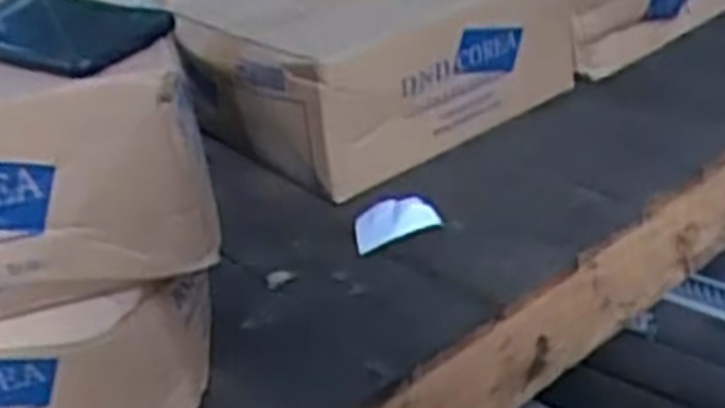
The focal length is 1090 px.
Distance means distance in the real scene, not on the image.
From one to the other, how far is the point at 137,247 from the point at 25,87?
0.114 metres

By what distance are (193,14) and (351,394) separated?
1.674 feet

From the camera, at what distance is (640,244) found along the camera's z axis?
91.6 centimetres

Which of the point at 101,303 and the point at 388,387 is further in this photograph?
the point at 388,387

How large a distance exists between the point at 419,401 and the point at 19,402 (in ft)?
0.888

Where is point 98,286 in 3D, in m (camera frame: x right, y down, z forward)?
(-0.159, 0.050, 0.666)

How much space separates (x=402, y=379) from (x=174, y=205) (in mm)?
208

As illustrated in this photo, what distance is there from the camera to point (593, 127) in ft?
3.556

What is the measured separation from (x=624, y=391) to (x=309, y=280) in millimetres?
276

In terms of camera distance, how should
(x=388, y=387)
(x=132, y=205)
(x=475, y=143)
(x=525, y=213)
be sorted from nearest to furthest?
1. (x=132, y=205)
2. (x=388, y=387)
3. (x=525, y=213)
4. (x=475, y=143)

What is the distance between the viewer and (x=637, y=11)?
1.183 metres

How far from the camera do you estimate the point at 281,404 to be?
74.4 cm

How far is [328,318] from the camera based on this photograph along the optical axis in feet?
2.708

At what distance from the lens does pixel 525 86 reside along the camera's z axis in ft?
3.531

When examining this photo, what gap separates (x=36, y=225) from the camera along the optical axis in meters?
0.642

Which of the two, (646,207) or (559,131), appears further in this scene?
(559,131)

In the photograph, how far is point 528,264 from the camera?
2.793ft

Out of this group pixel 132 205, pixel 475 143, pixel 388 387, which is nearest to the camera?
pixel 132 205

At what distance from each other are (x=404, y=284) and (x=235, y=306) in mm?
133

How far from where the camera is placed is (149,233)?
66.1 cm

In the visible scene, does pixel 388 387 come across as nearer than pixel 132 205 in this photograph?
No

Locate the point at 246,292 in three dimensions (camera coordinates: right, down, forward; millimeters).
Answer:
(-92, 70, 872)

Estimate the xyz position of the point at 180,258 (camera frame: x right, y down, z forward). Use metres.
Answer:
(-0.110, 0.033, 0.669)
